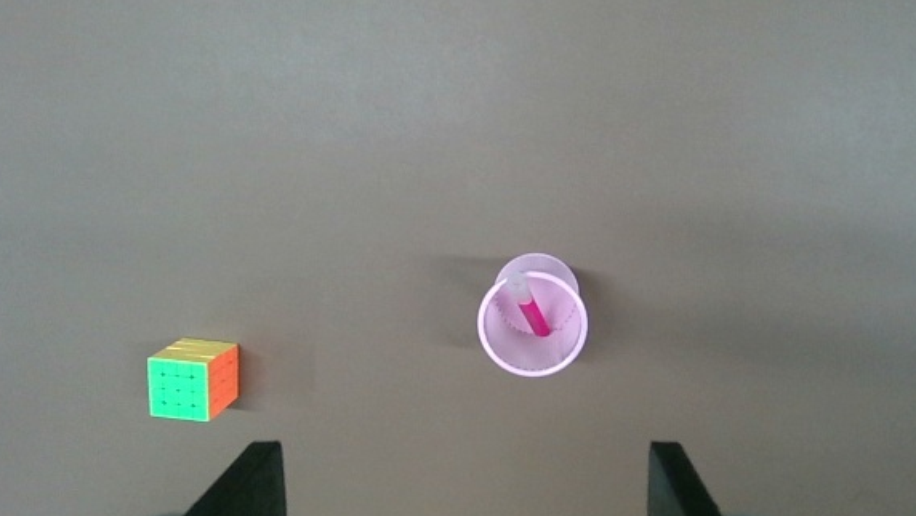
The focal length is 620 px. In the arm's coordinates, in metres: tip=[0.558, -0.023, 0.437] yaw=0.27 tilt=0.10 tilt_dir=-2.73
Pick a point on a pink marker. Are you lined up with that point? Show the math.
Pink marker: at (518, 284)
Spot straight below the gripper: (536, 271)
Error right in the picture: about -0.012 m
Error up in the picture: about -0.002 m
Picture right, in the arm's axes = (cos(yaw), sin(yaw)) = (cos(0.27), sin(0.27)) = (0.964, 0.267)
Picture up, in the arm's axes = (-sin(yaw), cos(yaw)) = (-0.267, 0.964)
Move = error right * picture right + error up * picture up = -0.012 * (0.964, 0.267) + (-0.002) * (-0.267, 0.964) = (-0.011, -0.005) m
Target = tip + move = (0.558, -0.023) + (-0.011, -0.005) = (0.547, -0.028) m
Length of the move = sqrt((-0.011)^2 + (-0.005)^2) = 0.012 m
Lined up (within 0.02 m)? 0.012 < 0.02, so yes
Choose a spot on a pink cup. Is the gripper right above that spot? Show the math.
Pink cup: at (524, 353)
Spot straight below the gripper: (536, 271)
Error right in the picture: about -0.012 m
Error up in the picture: about -0.073 m
Picture right, in the arm's axes = (cos(yaw), sin(yaw)) = (cos(0.27), sin(0.27)) = (0.964, 0.267)
Picture up, in the arm's axes = (-sin(yaw), cos(yaw)) = (-0.267, 0.964)
Move = error right * picture right + error up * picture up = -0.012 * (0.964, 0.267) + (-0.073) * (-0.267, 0.964) = (0.008, -0.074) m
Target = tip + move = (0.558, -0.023) + (0.008, -0.074) = (0.566, -0.097) m
Length of the move = sqrt(0.008^2 + (-0.074)^2) = 0.074 m
Lined up (within 0.02 m)? 0.074 >= 0.02, so no
